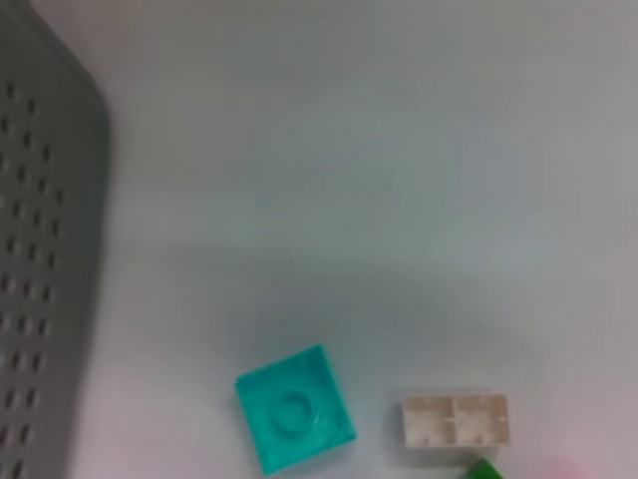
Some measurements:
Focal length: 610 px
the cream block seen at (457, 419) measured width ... 15 millimeters.
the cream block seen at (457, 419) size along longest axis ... 31 millimeters.
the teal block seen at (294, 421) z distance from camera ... 195 millimeters.
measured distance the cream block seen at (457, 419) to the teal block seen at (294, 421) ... 51 millimeters.
